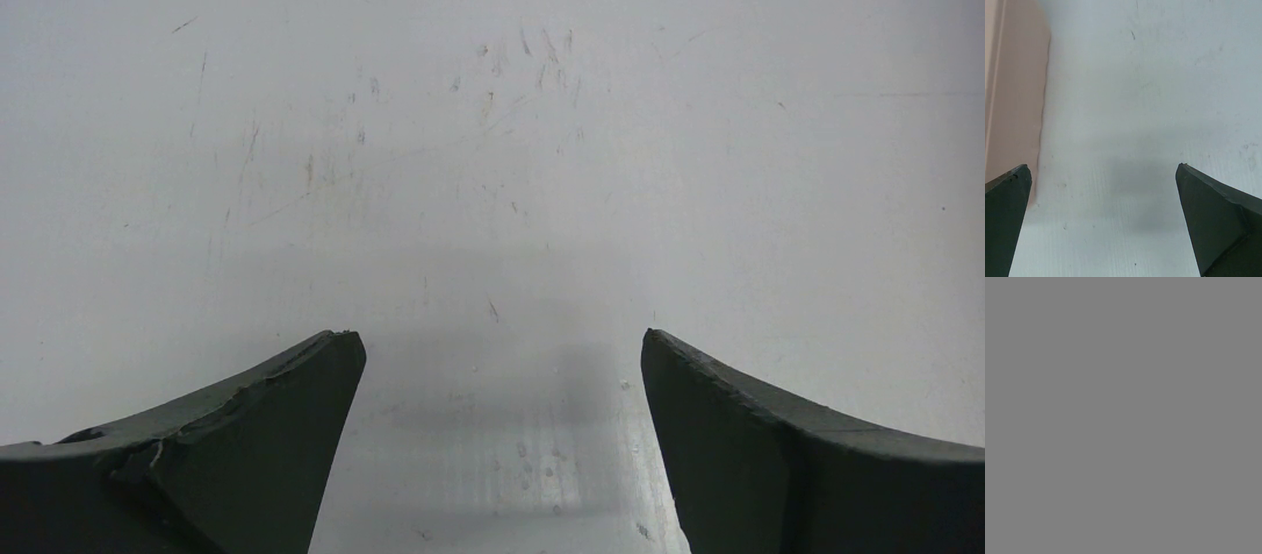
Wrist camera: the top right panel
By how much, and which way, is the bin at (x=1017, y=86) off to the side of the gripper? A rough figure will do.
8 centimetres to the left
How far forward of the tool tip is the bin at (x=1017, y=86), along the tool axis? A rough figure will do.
10 centimetres
